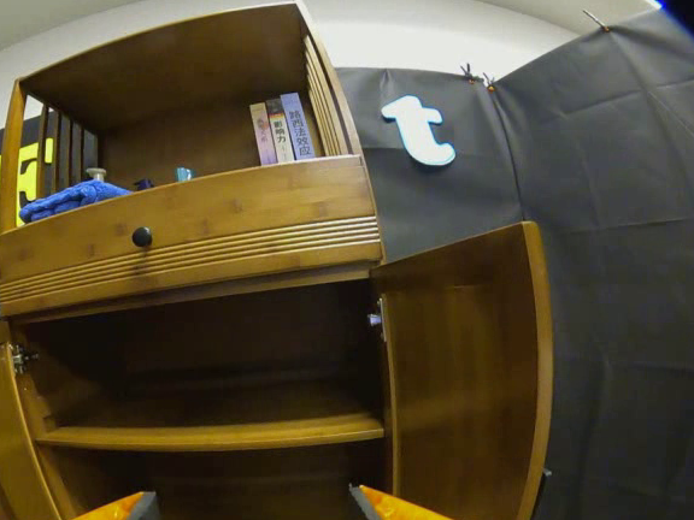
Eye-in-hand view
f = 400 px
<question>In this picture, how far from the camera is the spot at pixel (x=507, y=303)? Use inches.</question>
<answer>8.4</answer>
<question>In this picture, how far from the camera is the spot at pixel (x=378, y=407)? Use inches.</question>
<answer>22.0</answer>
<question>In this picture, how far from the camera is the spot at pixel (x=83, y=402)? Use inches.</question>
<answer>22.8</answer>
<question>In this picture, how far from the camera is the spot at pixel (x=497, y=365)? Use inches.</question>
<answer>8.9</answer>
<question>In this picture, how far from the camera is the spot at pixel (x=237, y=71)? Use inches.</question>
<answer>30.1</answer>
